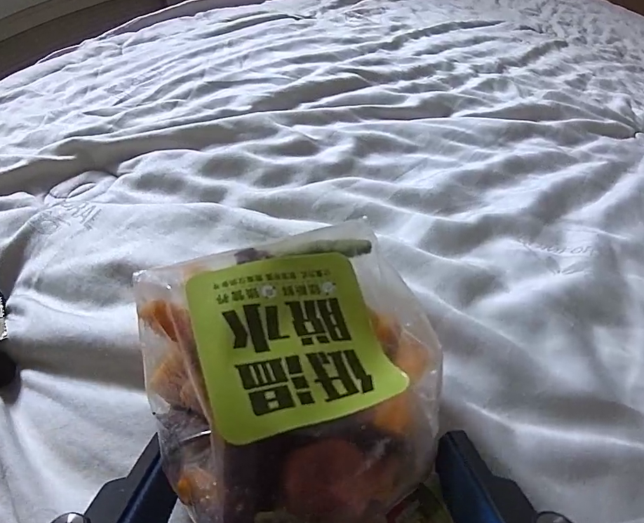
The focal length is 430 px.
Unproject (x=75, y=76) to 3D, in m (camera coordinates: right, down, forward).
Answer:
(-0.266, -0.215, 0.391)

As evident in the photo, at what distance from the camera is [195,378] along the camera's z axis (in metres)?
0.08

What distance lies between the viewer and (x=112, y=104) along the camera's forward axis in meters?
0.33

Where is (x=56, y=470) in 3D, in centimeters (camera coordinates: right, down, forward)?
(-8.4, 6.3, 10.5)

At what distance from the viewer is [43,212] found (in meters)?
0.19

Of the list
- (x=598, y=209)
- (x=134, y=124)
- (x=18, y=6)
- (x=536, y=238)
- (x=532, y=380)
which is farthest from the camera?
(x=18, y=6)

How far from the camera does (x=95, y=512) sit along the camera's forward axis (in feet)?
0.22

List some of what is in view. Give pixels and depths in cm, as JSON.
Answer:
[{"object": "veggie-chip bag", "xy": [295, 409], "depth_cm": 7.7}]

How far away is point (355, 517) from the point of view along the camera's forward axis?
7.7cm

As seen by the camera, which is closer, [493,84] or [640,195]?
[640,195]

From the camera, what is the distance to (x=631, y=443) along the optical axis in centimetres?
11.3

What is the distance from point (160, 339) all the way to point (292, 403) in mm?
40

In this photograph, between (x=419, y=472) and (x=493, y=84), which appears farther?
(x=493, y=84)

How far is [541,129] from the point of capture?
310 millimetres

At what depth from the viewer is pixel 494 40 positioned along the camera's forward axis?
547 millimetres

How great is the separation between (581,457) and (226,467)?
0.368ft

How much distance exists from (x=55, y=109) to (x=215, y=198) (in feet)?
0.84

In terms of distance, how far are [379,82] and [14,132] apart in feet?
1.07
